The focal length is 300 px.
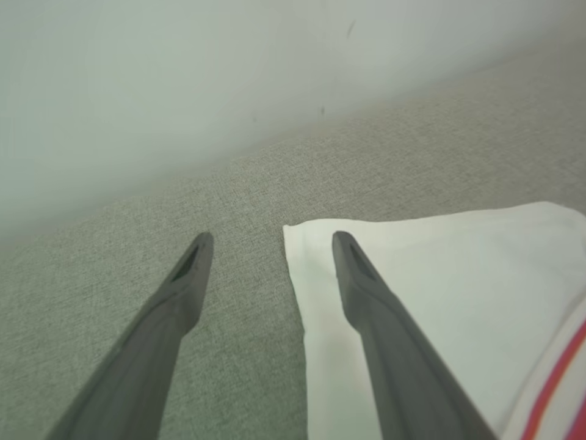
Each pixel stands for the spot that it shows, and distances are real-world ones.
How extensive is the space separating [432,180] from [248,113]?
22.0cm

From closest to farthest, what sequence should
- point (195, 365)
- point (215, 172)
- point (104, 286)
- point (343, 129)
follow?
point (195, 365), point (104, 286), point (215, 172), point (343, 129)

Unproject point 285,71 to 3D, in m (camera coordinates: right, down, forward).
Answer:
(-0.008, -0.157, 0.316)

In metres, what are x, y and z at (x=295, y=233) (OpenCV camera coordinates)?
(0.001, 0.007, 0.156)

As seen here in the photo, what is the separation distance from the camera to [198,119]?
1.004ft

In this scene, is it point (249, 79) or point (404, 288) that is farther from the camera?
point (249, 79)

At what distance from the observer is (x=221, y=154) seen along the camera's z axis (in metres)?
0.35

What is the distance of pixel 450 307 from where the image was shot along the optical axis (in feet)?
0.43

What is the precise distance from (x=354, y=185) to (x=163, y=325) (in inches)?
5.41

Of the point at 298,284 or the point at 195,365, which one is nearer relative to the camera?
the point at 195,365

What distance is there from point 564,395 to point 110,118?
1.152 feet

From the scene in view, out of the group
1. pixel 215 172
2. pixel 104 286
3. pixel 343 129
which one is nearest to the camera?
pixel 104 286

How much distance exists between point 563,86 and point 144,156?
15.31 inches

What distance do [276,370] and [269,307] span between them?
27mm

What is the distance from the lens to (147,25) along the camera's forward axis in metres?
0.23

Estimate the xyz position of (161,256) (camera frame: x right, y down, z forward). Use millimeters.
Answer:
(-69, 19, 148)

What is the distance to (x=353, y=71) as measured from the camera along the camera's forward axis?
357 mm

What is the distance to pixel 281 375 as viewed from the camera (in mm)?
112

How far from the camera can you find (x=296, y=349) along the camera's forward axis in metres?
0.12

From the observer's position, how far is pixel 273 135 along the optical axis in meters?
0.37

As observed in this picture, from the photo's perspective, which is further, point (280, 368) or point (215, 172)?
point (215, 172)

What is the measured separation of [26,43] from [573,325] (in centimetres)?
36.7

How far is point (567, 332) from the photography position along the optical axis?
0.12 meters
